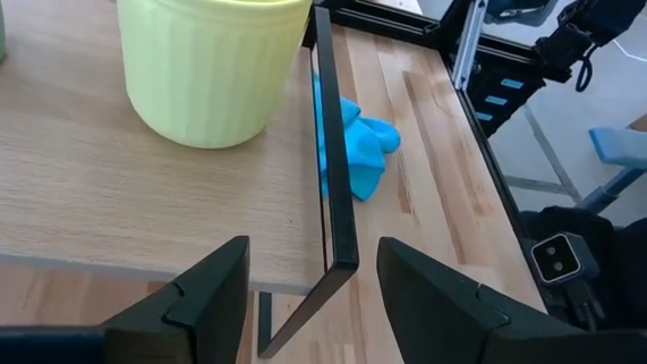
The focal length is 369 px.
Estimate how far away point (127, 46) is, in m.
0.163
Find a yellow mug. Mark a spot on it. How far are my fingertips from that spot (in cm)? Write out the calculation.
Where the fingertips would meet: at (321, 255), depth ≈ 11.0 cm
Yellow mug: at (214, 57), depth ≈ 14.9 cm
Forward = object depth − fingertip depth = 14.9 − 11.0 = 3.9 cm
Right of the fingertips ≈ -3.9 cm
Down from the fingertips ≈ -7.4 cm
Straight-line distance = √(forward² + right² + down²) = √(3.9² + (-3.9)² + (-7.4)²) = 9.2 cm
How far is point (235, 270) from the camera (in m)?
0.083
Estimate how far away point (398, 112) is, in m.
0.521
